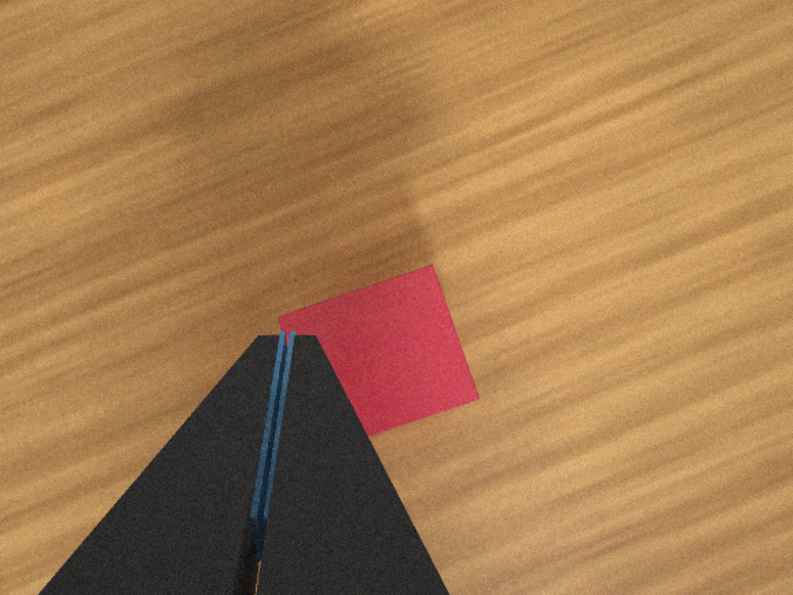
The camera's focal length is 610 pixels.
Lining my fingers up with the block at [391, 349] takes a sideways move of 1.8 cm to the right.
From the fingertips, the distance to the spot at [242, 10] comes to 18.1 cm.
Distance from the fingertips to the spot at [488, 521]: 14.9 cm.
The forward offset of the block at [391, 349] from the gripper's fingertips along the approach axis is 5.2 cm.
